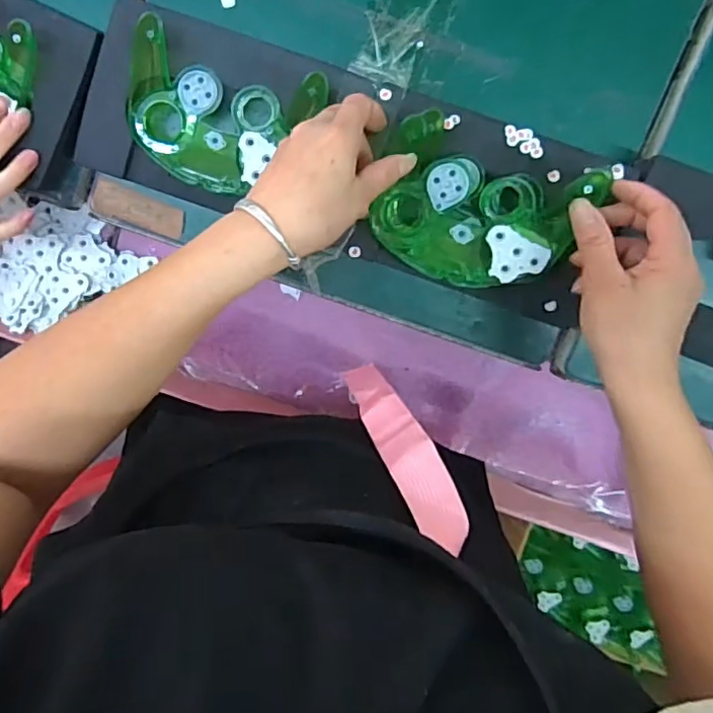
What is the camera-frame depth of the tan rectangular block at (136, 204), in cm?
46.8
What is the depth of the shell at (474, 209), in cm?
39.0
